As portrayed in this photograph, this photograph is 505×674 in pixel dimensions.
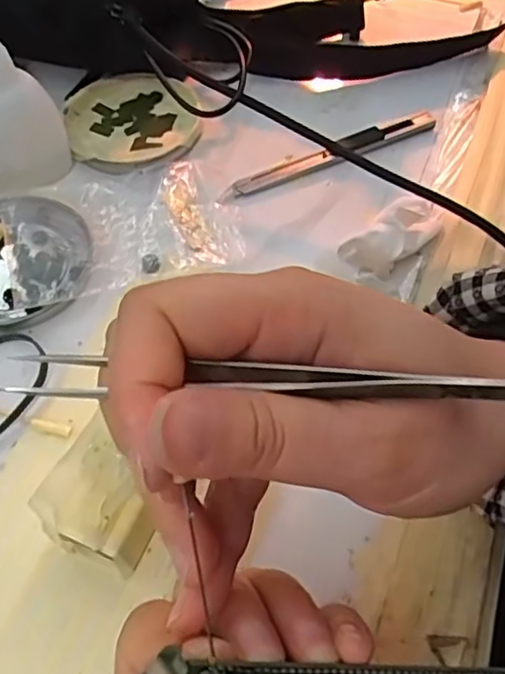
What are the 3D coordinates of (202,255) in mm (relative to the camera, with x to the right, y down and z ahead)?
(-25, -41, 313)

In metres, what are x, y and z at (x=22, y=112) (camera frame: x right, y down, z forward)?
(-0.115, -0.113, 0.311)

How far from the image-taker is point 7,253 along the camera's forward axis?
1.059 ft

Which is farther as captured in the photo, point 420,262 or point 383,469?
point 420,262

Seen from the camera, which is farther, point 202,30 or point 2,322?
point 202,30

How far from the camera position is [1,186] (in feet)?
1.114

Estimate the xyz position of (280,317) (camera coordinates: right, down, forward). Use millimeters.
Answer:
(7, -5, 152)

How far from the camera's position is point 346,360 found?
0.155 meters

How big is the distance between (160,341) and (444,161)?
10.58 inches

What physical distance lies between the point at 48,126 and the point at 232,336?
0.750 ft

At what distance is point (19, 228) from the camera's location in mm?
325

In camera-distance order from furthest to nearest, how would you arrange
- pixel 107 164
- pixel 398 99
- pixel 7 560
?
pixel 398 99 > pixel 107 164 > pixel 7 560

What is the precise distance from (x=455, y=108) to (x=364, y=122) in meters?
0.056

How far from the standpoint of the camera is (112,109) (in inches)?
15.03

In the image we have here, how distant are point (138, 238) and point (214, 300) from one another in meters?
0.179

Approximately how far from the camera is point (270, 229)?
13.12 inches

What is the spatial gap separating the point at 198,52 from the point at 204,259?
15.9 centimetres

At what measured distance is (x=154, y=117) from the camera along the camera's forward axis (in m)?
0.379

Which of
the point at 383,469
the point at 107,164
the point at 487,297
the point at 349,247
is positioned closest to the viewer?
the point at 383,469

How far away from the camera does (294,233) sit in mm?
334

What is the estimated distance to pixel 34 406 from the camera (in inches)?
10.98

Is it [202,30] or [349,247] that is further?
[202,30]
